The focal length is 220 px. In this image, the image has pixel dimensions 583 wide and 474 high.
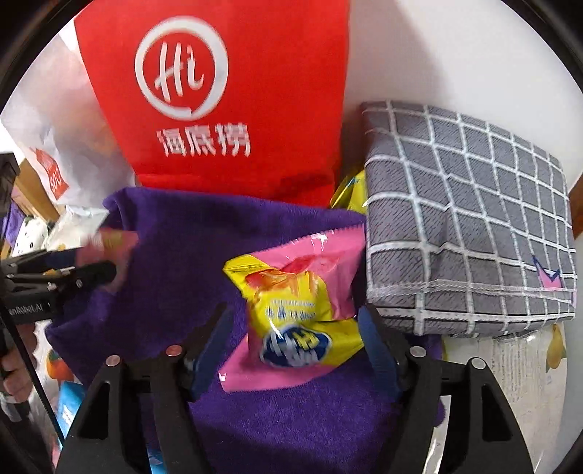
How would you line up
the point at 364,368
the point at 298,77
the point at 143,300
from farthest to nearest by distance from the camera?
the point at 143,300
the point at 364,368
the point at 298,77

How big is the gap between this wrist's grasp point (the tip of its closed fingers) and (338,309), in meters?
0.024

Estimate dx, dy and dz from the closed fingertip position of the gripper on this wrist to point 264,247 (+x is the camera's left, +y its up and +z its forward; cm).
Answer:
(2.8, 3.7, 6.2)

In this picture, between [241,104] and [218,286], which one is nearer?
[241,104]

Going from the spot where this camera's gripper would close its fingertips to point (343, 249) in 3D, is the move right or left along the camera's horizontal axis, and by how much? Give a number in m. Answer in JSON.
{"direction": "right", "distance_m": 0.031}

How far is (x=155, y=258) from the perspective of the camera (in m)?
0.192

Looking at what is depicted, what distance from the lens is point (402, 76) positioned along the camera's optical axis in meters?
0.163

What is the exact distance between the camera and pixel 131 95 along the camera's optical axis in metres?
0.113

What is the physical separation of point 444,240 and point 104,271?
249mm

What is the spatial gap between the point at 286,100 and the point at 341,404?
0.203 m

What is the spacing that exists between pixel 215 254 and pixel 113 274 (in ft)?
0.307

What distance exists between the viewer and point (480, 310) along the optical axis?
0.109m

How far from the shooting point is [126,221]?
0.204 m

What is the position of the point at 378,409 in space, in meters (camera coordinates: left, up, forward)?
(-0.055, -0.108, 0.114)

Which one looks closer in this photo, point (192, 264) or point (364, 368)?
point (364, 368)

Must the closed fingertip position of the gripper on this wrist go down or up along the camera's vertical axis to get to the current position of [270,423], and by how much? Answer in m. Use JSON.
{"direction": "down", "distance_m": 0.082}

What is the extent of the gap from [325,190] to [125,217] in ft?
0.735

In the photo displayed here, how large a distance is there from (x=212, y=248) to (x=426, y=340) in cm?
18.5

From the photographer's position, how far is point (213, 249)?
0.633 feet

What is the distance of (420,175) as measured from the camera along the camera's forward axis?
156mm

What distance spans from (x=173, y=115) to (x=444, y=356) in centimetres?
28.6

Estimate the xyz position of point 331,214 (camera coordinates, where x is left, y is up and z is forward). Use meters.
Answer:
(-0.028, 0.027, 0.175)

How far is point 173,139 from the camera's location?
15.4 centimetres

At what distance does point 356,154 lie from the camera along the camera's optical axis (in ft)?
0.721

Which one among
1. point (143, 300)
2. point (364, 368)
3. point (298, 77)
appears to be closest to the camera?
point (298, 77)

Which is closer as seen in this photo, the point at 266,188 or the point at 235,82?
the point at 235,82

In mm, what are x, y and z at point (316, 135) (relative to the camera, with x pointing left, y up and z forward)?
(-14, 77, 139)
